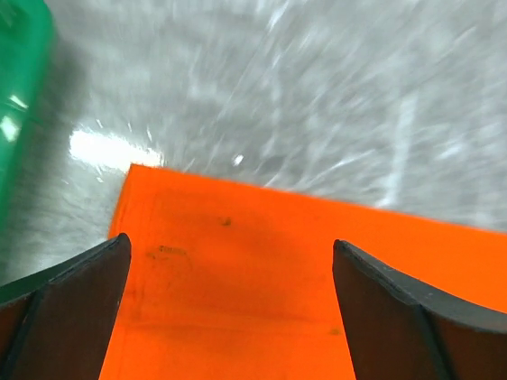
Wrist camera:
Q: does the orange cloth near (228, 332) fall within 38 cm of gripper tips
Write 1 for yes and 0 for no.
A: 1
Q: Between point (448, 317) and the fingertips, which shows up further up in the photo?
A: the fingertips
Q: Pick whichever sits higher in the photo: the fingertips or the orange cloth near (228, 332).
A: the fingertips
